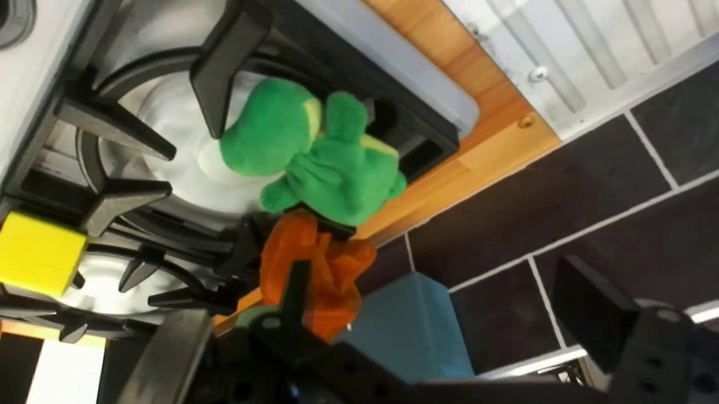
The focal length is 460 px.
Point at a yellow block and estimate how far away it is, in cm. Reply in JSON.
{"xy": [38, 249], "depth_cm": 19.0}
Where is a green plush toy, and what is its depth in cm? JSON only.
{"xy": [343, 176], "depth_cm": 15.6}
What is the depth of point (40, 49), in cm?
14.9
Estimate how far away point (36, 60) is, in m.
0.152
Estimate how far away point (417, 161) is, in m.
0.197
